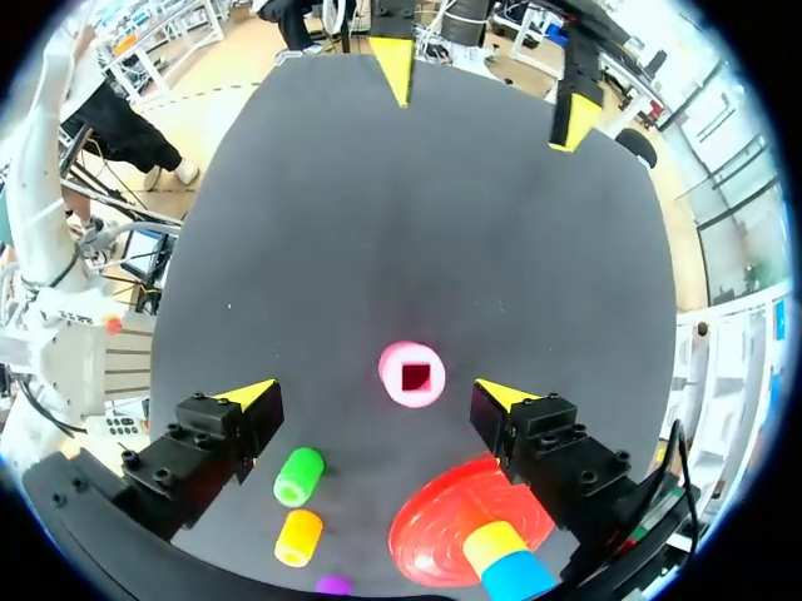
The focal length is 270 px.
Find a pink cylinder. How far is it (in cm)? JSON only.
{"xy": [410, 368], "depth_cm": 14.0}
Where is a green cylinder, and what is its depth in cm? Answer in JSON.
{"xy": [296, 481], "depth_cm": 12.7}
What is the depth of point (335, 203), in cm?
21.4
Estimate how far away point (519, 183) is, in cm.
22.3
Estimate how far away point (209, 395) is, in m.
0.179
